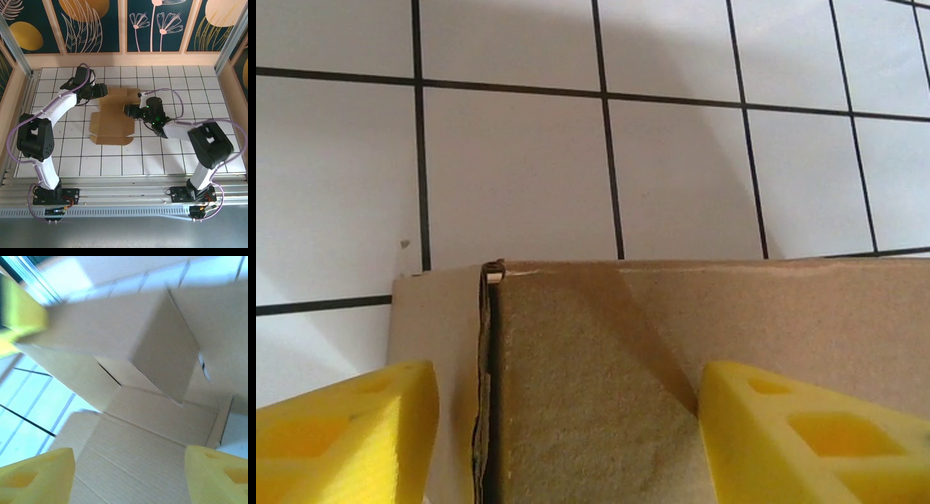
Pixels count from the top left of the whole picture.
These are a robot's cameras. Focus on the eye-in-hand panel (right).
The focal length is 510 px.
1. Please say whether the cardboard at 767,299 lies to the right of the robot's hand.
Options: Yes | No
Yes
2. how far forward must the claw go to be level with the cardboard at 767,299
1.4 cm.
